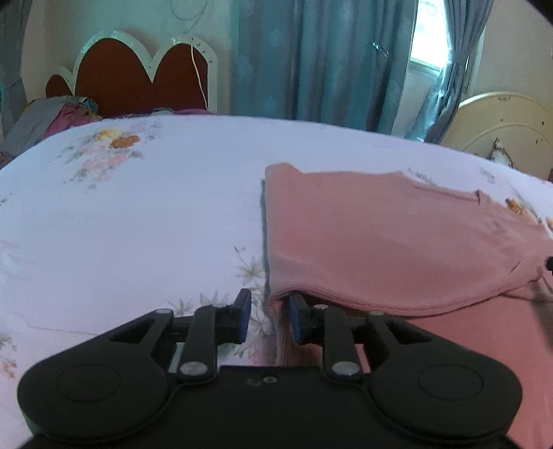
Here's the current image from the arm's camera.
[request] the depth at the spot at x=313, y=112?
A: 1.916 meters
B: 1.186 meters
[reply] B: 1.186 meters
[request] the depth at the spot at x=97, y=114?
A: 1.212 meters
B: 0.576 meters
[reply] A: 1.212 meters
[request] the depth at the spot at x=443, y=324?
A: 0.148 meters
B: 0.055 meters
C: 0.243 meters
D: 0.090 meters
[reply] A: 0.148 meters
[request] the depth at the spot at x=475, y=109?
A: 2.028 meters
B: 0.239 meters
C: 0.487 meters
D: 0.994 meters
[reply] D: 0.994 meters
